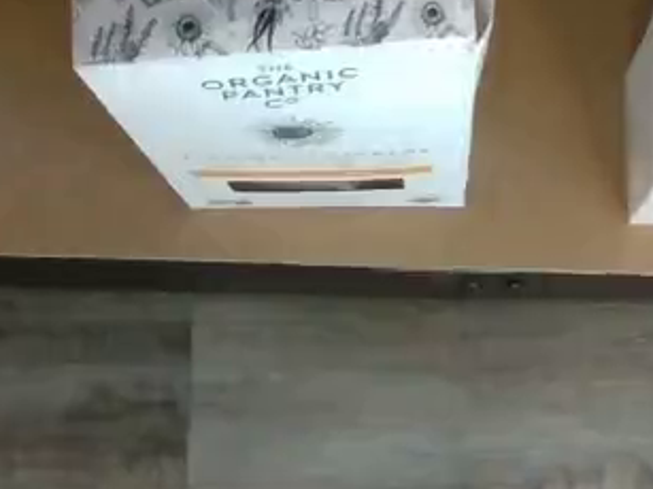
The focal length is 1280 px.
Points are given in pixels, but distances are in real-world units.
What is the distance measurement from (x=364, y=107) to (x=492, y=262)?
5.78 inches

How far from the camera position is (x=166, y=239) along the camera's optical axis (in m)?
0.555

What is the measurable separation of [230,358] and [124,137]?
0.121 meters

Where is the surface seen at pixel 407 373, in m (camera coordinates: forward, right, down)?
(0.605, 0.038, 0.061)

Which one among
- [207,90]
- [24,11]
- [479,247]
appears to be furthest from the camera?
[24,11]

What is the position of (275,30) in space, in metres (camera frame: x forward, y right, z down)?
(0.375, -0.015, -0.062)

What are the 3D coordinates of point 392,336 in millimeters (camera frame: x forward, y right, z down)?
(609, 32, 44)

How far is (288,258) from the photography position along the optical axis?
55.1cm

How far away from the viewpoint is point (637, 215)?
52.5cm

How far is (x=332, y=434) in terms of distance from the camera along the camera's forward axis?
0.601 metres

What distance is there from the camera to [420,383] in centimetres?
60.3

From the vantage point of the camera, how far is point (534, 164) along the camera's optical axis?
0.548 meters

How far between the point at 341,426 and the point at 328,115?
22.0cm

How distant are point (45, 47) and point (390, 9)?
25.0 cm

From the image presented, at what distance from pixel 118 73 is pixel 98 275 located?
22.5cm

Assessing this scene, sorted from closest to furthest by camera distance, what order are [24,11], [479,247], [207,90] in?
[207,90]
[479,247]
[24,11]

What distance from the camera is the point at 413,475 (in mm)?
593

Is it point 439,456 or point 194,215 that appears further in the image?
point 439,456

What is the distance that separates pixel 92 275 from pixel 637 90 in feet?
0.843

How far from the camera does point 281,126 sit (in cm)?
43.1

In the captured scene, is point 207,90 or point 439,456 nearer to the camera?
point 207,90

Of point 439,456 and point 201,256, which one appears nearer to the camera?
point 201,256

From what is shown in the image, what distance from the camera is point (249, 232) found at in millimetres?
553
